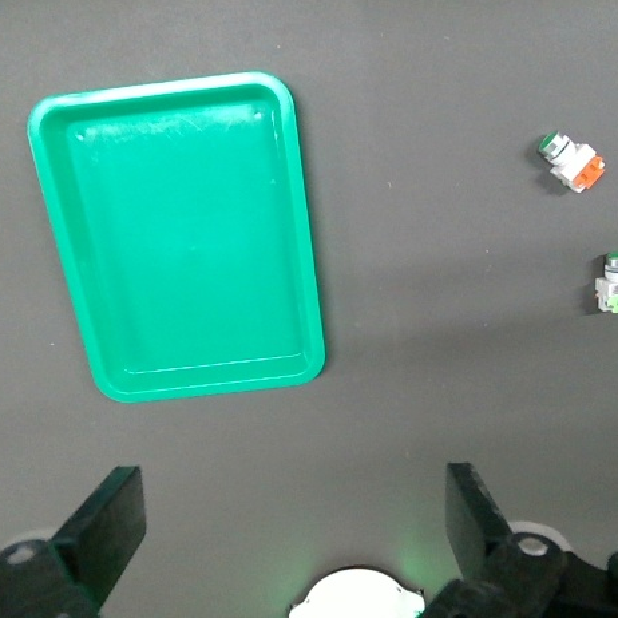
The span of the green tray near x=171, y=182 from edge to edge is 26.4cm.
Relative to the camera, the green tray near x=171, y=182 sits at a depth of 54.9cm.
